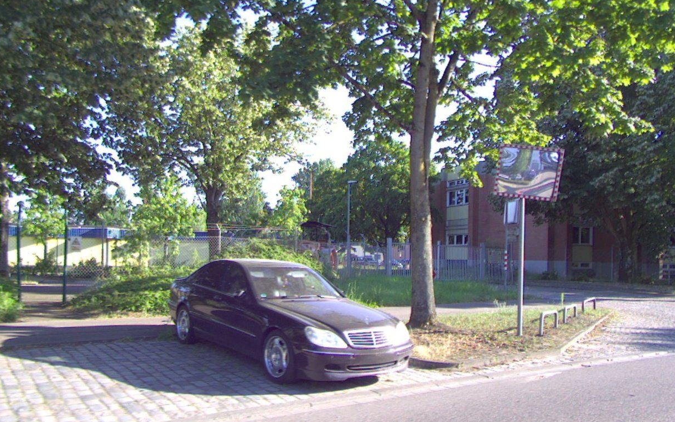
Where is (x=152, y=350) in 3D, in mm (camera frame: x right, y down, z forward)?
(-2806, 2027, 7872)

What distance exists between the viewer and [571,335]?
36.8 ft

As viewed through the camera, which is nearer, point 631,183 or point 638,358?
point 638,358

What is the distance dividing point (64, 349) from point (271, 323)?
131 inches

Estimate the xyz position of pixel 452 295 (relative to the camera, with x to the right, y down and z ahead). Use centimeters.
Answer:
(365, 264, 1803)

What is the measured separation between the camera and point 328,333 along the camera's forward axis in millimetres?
6582

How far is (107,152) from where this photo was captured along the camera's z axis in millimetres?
17174

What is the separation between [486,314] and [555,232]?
33.9 meters

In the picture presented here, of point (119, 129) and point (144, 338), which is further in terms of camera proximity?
point (119, 129)

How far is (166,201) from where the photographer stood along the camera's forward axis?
42.8m

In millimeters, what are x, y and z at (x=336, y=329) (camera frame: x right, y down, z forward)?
(-23, 1362, 6481)

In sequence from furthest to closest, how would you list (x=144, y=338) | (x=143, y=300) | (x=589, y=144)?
(x=589, y=144) → (x=143, y=300) → (x=144, y=338)

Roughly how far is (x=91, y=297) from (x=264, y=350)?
6.83m

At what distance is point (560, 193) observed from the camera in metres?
30.8

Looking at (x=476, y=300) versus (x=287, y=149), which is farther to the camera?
(x=287, y=149)

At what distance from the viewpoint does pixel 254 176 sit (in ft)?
56.5

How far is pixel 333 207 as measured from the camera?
172 feet

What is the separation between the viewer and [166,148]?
1913 centimetres

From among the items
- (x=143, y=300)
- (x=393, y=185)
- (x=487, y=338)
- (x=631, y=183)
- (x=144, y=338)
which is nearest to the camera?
(x=144, y=338)

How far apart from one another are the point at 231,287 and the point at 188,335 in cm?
194

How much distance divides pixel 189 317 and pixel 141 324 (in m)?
1.57

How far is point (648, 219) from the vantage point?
31.7m

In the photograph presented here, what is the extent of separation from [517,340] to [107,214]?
9775 millimetres
